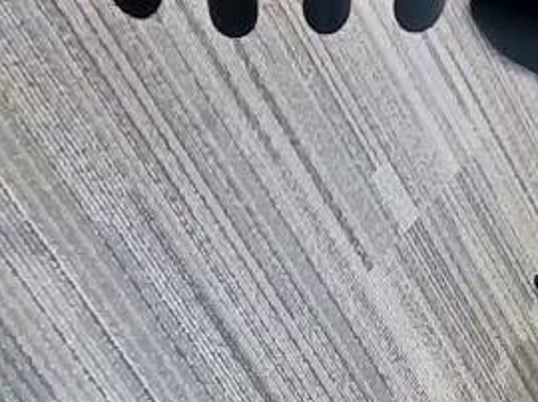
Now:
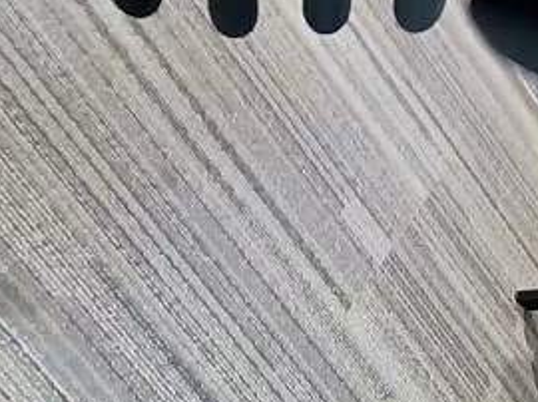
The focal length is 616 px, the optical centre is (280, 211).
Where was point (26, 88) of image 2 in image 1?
[80, 14]
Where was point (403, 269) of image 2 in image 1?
[427, 239]
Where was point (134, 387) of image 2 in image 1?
[161, 316]
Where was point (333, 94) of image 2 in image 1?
[376, 57]
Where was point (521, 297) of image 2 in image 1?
out of view
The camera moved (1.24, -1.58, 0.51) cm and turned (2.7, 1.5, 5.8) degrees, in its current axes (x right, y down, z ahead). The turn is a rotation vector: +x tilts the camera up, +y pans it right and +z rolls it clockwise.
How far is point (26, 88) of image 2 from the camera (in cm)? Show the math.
In image 1: (80, 14)
Lens distortion: small
With the camera's turn undone = (80, 14) rotated by (-2.7, -1.5, -5.8) degrees = (47, 66)
Disparity in y = 66 - 88 = -22 px
Pixels from centre = 66 - 211 = -145 px
Depth = (focal length * move down - pixels from centre * move ahead) / disparity = (616 * (-1.58) - (-145) * 0.51) / (-22) = (-973.28 - (-73.95)) / (-22) = -899.33 / (-22) = 40.9 cm
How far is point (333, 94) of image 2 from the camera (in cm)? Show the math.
In image 1: (376, 57)
Lens distortion: small
With the camera's turn undone = (376, 57) rotated by (-2.7, -1.5, -5.8) degrees = (344, 80)
Disparity in y = 80 - 94 = -14 px
Pixels from centre = 80 - 211 = -131 px
Depth = (focal length * move down - pixels from centre * move ahead) / disparity = (616 * (-1.58) - (-131) * 0.51) / (-14) = (-973.28 - (-66.81)) / (-14) = -906.47 / (-14) = 64.7 cm
